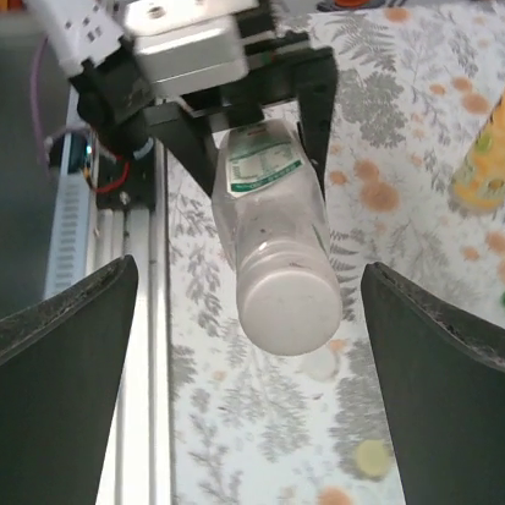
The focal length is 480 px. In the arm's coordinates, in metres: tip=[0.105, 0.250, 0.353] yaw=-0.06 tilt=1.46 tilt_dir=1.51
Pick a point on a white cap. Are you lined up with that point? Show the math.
White cap: pixel (289, 300)
Going straight down, the gripper lands at: (246, 315)
Offset right in the picture ≈ 0.016 m
Offset up in the picture ≈ 0.005 m
Picture right, in the arm's axes = (cos(yaw), sin(yaw)) = (cos(-0.06), sin(-0.06)) = (0.998, -0.060)
Picture up, in the arm's axes = (-sin(yaw), cos(yaw)) = (0.060, 0.998)
Move = offset right × picture right + offset up × picture up = 0.016 × (0.998, -0.060) + 0.005 × (0.060, 0.998) = (0.016, 0.004) m
New position = tip + move = (0.105, 0.250) + (0.016, 0.004) = (0.121, 0.254) m
Length of the move = √(0.016² + 0.004²) = 0.016 m
Lined up (within 0.02 m)? 0.016 < 0.02, so yes
